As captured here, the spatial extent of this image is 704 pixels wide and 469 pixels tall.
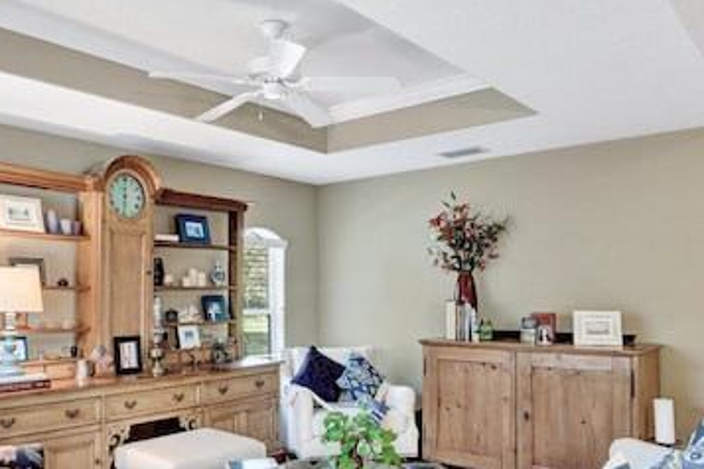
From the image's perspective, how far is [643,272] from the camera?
469 centimetres

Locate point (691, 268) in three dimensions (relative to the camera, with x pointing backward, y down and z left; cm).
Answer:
(-454, 26, -225)

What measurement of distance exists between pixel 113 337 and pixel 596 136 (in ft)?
12.1

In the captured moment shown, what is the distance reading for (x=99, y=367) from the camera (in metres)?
3.86

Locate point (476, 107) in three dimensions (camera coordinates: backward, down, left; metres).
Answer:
(-4.35, -0.82, -0.79)

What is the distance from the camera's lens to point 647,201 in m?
4.72

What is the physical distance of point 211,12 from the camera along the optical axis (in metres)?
3.14

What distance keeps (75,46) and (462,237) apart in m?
3.27

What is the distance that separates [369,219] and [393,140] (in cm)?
142

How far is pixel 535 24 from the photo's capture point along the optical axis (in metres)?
2.81

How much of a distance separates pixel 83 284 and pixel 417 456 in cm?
290

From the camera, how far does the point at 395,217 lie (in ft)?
19.2

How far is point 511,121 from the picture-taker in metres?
4.27

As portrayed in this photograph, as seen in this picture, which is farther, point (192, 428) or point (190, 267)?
point (190, 267)

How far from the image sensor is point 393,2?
8.40 ft

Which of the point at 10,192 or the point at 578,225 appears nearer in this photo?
the point at 10,192

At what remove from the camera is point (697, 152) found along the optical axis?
458 cm

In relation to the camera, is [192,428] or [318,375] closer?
[192,428]

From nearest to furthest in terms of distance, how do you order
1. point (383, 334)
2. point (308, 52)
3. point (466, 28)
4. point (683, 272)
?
1. point (466, 28)
2. point (308, 52)
3. point (683, 272)
4. point (383, 334)

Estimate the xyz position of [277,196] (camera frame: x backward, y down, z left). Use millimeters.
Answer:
(-5935, -358, 737)

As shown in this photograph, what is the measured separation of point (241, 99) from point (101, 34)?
2.71ft

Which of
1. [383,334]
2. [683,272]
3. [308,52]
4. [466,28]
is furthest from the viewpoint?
[383,334]

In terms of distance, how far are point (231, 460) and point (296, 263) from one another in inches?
112
